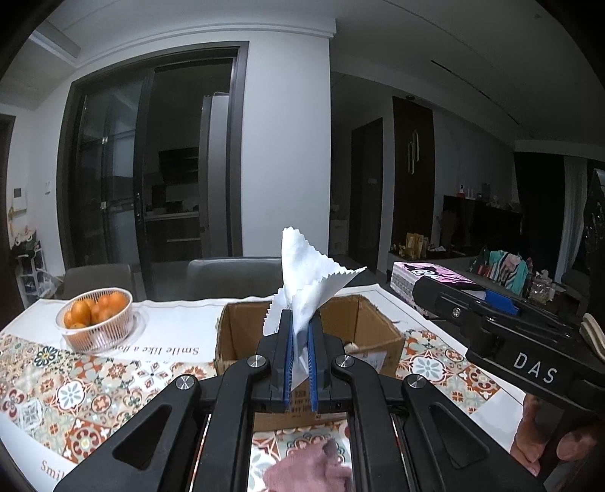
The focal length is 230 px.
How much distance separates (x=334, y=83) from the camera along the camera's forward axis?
2.100 meters

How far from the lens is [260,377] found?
0.242 feet

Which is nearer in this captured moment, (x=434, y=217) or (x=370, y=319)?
(x=370, y=319)

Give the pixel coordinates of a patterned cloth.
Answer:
(68, 394)

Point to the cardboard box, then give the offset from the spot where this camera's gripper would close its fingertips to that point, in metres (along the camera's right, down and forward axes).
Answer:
(372, 321), offset (0.114, 0.066, 0.212)

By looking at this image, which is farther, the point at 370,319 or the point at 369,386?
the point at 370,319

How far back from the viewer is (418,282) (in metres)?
0.128

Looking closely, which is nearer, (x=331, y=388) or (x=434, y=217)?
(x=331, y=388)

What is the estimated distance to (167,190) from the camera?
310.5 cm

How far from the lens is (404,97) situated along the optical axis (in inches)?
82.77

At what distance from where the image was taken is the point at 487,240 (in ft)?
9.133

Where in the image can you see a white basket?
[96, 326]

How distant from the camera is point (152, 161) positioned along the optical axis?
2.856 metres

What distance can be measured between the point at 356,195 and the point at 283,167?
229.3cm

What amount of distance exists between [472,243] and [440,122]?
1.797m

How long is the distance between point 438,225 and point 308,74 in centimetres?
236.8

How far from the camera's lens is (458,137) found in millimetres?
2410

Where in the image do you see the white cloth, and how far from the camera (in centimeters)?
[310,280], 14.1 centimeters

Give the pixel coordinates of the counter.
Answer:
(178, 333)

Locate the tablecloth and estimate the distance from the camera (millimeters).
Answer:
(170, 350), 428 millimeters

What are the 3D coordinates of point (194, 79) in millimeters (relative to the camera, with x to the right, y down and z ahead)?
(-887, -1498, 1377)

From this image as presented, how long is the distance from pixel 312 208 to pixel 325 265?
4.582 ft

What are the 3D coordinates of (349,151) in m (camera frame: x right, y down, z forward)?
(0.819, -1.715, 3.448)
